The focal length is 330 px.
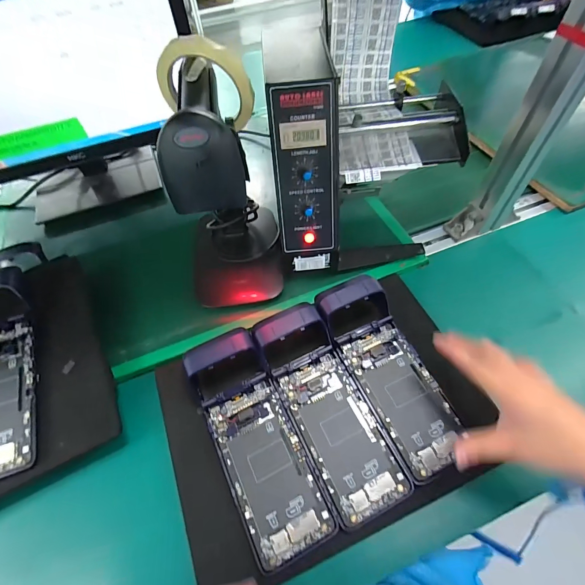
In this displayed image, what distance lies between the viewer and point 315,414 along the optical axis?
14.14 inches

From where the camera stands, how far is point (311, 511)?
314 millimetres

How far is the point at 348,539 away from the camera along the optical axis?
1.002 feet

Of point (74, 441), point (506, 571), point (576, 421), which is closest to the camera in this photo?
point (576, 421)

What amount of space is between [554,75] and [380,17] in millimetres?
193

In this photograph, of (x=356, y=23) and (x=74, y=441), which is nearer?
(x=74, y=441)

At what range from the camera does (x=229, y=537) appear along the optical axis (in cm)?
30.9

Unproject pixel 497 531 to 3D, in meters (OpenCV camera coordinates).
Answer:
(0.327, 0.382, 0.532)

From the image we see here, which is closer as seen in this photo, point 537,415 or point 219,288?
point 537,415

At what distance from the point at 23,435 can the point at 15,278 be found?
0.174m

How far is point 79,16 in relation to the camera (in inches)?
15.23

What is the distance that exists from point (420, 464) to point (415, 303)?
0.195 m

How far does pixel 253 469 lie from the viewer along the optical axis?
33.5 cm

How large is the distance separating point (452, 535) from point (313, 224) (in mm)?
357

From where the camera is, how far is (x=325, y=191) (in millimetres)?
380

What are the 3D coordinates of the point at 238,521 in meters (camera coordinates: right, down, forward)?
(-0.050, 0.215, 0.313)

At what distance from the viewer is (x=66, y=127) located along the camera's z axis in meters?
0.483

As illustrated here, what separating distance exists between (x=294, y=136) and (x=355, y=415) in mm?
301

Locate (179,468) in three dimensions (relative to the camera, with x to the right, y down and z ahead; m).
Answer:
(-0.117, 0.183, 0.347)

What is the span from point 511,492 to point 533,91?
419 mm

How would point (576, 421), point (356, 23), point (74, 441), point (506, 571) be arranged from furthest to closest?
point (506, 571) → point (356, 23) → point (74, 441) → point (576, 421)

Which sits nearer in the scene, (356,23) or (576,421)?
(576,421)

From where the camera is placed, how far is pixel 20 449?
32.5cm
